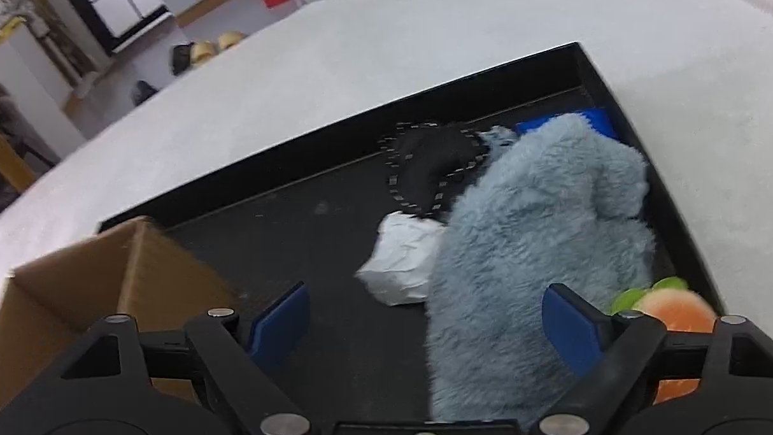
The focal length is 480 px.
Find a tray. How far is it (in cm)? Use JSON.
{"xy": [326, 264], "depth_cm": 26.6}
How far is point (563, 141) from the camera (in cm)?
17.3
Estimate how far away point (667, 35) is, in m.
0.295
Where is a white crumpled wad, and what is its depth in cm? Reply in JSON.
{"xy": [402, 264], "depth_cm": 21.5}
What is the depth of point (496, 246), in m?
0.157
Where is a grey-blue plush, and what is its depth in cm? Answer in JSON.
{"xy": [533, 227], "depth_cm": 15.8}
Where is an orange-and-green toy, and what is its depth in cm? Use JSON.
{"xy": [677, 309], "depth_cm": 14.4}
